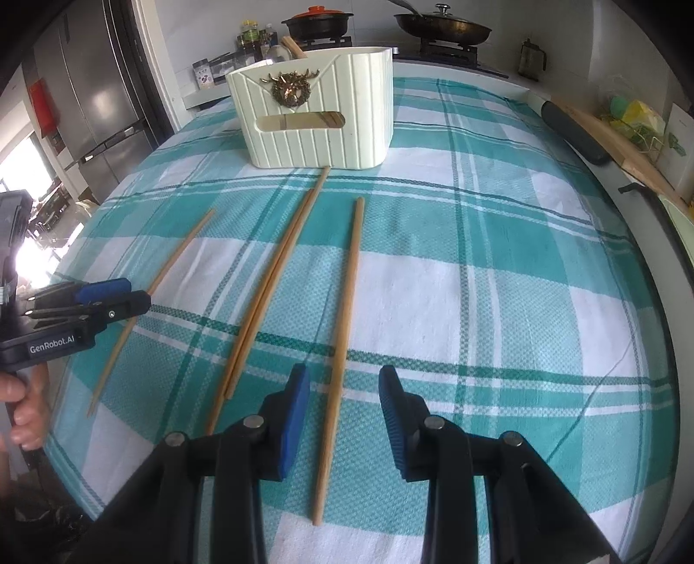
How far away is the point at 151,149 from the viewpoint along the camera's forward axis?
69.3cm

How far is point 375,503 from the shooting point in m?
0.104

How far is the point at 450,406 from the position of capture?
0.127m

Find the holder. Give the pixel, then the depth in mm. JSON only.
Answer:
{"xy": [312, 121], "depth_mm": 212}

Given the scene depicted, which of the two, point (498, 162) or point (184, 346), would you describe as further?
point (498, 162)

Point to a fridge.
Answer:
(100, 95)

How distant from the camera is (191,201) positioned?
0.259 meters

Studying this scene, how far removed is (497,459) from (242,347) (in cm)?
14.7

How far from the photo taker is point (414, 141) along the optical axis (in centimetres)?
27.9

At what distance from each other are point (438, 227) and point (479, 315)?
0.268 ft

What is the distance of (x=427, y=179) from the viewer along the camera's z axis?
23.2 centimetres

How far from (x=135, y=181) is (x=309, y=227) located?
0.411m

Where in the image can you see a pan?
[442, 26]

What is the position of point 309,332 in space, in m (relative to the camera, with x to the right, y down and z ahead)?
(-0.020, 0.019, 0.159)

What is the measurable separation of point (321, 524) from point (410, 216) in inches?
8.70

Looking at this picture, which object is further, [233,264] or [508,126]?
[508,126]

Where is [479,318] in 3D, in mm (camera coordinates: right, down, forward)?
(86, 11, 152)

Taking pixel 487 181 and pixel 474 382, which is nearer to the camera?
pixel 474 382

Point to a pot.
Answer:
(319, 21)

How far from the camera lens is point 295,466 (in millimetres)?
117

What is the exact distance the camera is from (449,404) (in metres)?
0.128

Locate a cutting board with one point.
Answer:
(615, 139)
